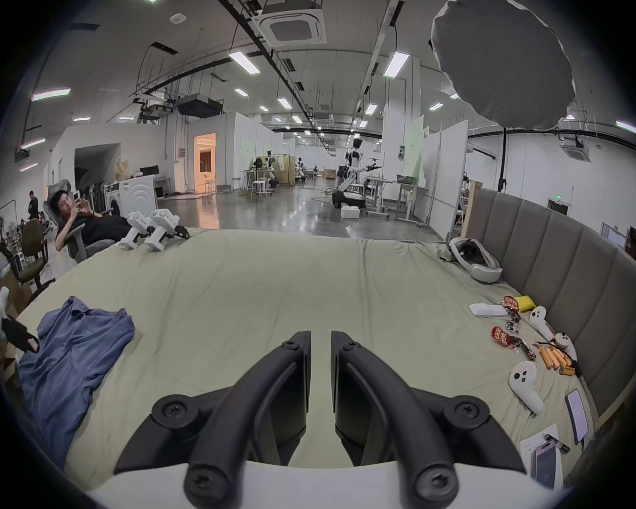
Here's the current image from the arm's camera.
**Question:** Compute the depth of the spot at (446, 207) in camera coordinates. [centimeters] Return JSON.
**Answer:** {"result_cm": 237.4}

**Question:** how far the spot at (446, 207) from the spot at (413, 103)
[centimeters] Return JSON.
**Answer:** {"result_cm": 440.4}

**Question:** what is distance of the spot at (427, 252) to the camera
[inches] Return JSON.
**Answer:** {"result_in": 31.5}

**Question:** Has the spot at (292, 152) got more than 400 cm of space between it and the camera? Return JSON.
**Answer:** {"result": true}

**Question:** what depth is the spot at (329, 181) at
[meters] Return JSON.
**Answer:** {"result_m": 6.411}

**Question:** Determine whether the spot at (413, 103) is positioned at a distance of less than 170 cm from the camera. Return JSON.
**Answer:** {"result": false}

